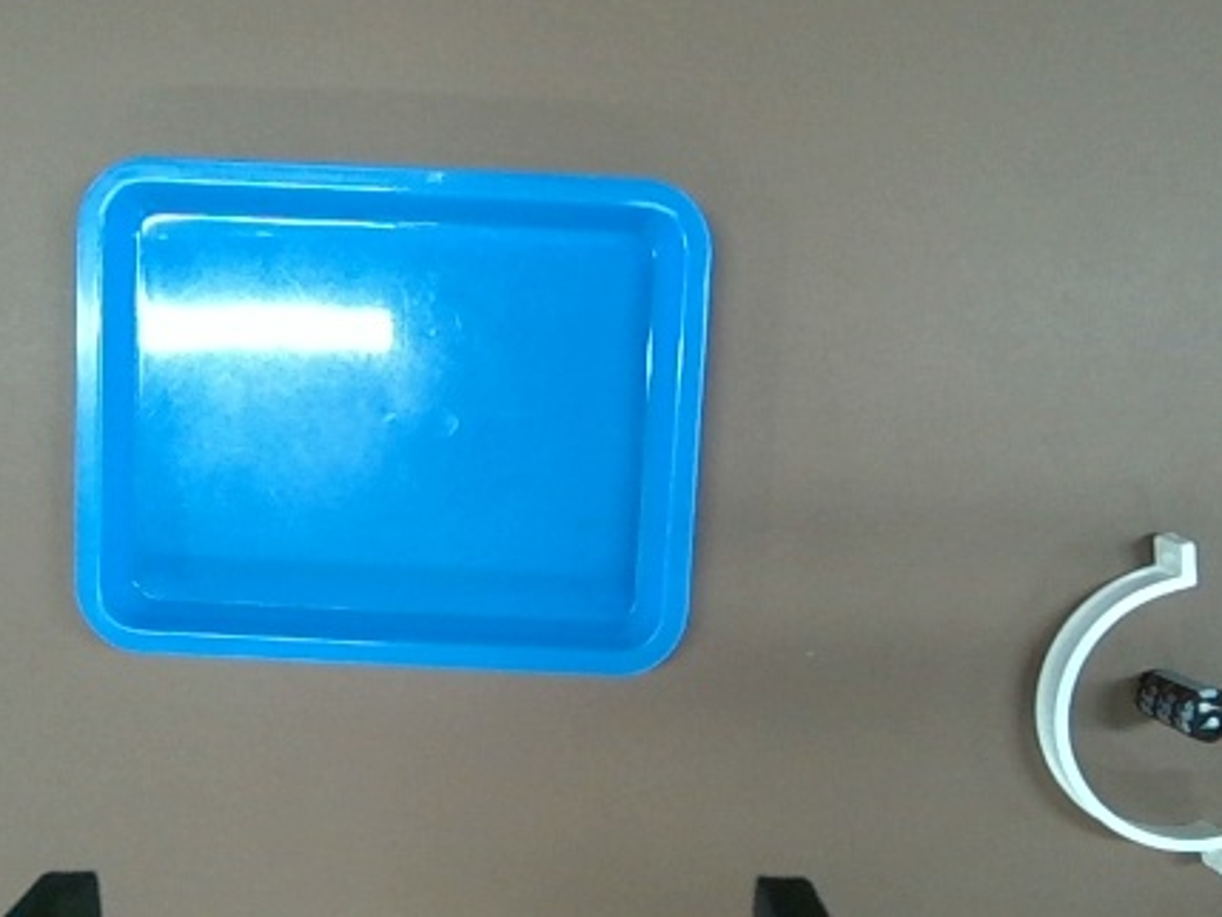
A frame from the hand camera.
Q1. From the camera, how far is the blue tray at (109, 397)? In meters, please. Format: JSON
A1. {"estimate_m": 0.600}

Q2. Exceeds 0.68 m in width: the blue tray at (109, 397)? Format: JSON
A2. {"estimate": false}

